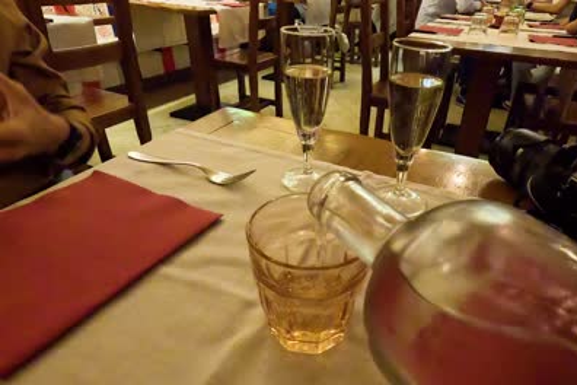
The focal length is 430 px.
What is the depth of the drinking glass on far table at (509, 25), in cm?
204.9
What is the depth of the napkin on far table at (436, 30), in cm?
200.3
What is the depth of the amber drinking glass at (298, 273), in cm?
31.0
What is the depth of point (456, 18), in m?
2.597
